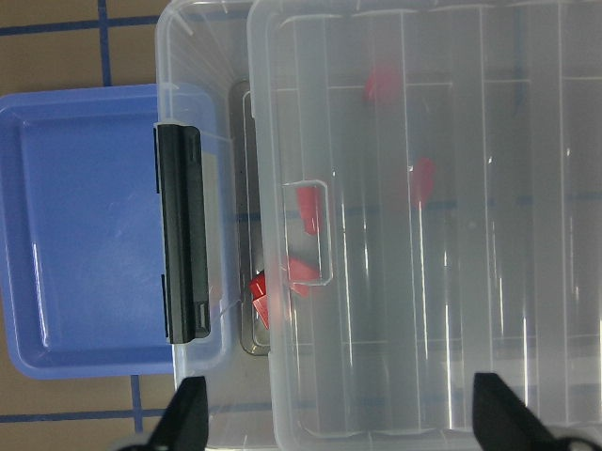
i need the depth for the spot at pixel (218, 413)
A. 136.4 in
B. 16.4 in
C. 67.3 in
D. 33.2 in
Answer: B
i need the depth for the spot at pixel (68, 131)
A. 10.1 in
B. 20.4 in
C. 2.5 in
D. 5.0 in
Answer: B
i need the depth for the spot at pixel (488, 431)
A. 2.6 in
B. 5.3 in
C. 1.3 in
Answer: B
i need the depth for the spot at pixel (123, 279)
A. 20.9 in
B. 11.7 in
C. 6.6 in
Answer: A
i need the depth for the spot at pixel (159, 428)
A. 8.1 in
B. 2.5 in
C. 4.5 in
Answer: C
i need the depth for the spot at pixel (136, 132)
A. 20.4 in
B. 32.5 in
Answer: A
